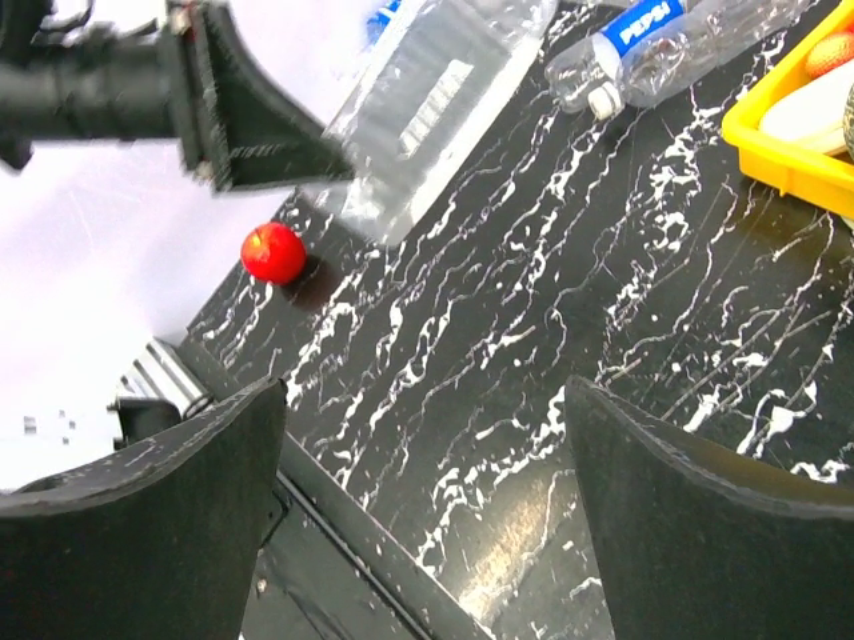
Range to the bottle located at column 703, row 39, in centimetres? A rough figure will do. 50 centimetres
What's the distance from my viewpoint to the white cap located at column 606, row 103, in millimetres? 531 millimetres
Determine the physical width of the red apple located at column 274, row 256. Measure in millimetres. 78 millimetres
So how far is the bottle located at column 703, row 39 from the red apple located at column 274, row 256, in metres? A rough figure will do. 0.52 metres
